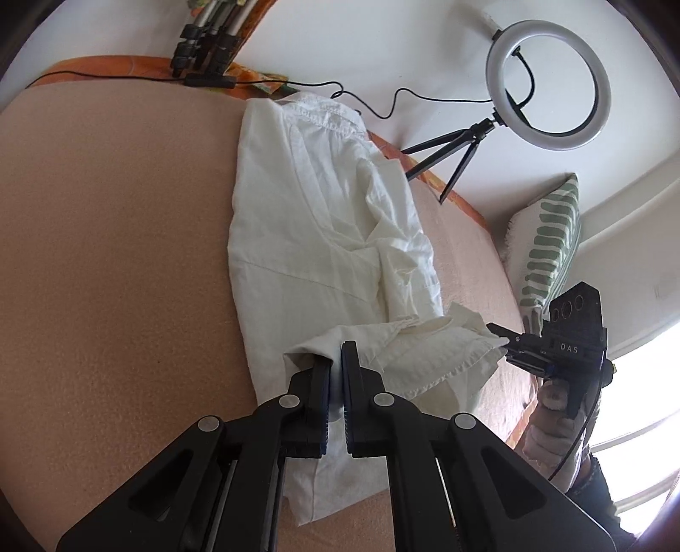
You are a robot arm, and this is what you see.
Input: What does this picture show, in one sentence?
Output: Two black grippers are handling a white garment spread on a brownish-pink surface, with a ring light standing nearby.
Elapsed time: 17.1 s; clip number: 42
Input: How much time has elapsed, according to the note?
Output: 17.1 s
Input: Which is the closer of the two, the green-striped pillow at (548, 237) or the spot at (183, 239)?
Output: spot at (183, 239)
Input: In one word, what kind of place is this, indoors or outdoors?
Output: Indoors
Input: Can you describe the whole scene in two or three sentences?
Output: A piece of white clothing lies on a brownish-pink padded surface, with the black jaws of a gripper holding part of it in the foreground. On the right, a gloved hand holds another black device that grips the end of the cloth. Behind them are a ring light on a black tripod and a white pillow with green stripes.
